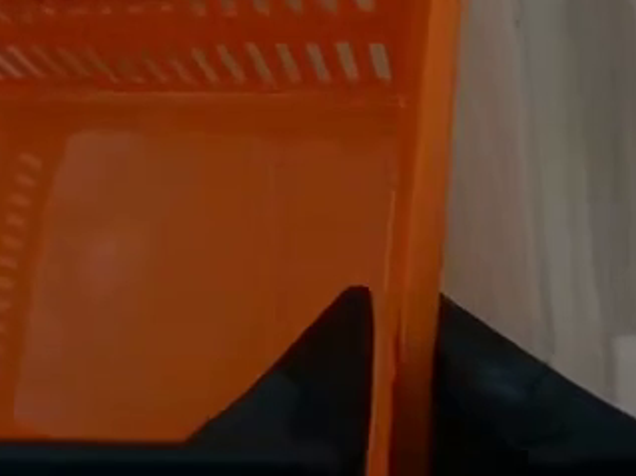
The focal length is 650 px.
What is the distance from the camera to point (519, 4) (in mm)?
298

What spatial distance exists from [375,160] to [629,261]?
15.7cm

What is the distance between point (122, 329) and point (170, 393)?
2.2cm

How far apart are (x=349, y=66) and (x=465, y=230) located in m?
0.146

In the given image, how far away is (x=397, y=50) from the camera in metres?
0.145

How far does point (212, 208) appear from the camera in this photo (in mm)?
173

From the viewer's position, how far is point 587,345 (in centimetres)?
26.3

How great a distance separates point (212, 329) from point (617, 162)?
19.8 centimetres

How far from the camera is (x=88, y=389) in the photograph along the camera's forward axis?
17.1cm

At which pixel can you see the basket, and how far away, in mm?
(405, 303), 88 mm

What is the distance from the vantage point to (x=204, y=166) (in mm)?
176

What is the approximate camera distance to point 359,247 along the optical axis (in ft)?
0.520

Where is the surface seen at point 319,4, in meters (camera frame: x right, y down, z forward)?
(0.001, -0.049, 0.134)

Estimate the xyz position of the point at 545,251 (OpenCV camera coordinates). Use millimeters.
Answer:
(98, 6, 274)

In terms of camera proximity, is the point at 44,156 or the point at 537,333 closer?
the point at 44,156

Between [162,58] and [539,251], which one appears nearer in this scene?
[162,58]

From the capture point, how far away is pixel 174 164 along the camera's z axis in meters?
0.178
